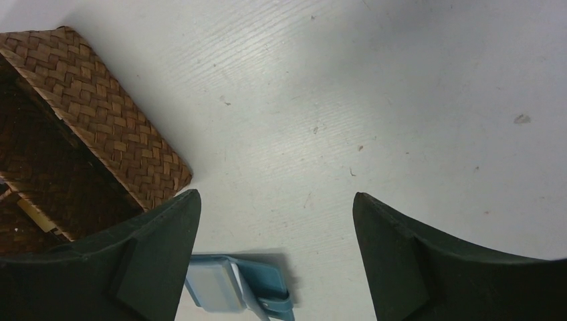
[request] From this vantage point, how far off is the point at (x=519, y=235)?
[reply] 28.9 centimetres
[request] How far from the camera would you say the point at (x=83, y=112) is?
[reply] 23.4 centimetres
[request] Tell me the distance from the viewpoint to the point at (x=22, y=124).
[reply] 28.9 centimetres
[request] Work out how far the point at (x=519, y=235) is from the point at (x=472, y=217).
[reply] 5.2 centimetres
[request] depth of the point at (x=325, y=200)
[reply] 31.0 centimetres
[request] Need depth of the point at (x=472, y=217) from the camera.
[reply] 28.9 centimetres
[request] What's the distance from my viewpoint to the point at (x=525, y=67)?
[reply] 22.0 centimetres
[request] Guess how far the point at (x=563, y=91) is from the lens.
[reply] 22.3 centimetres
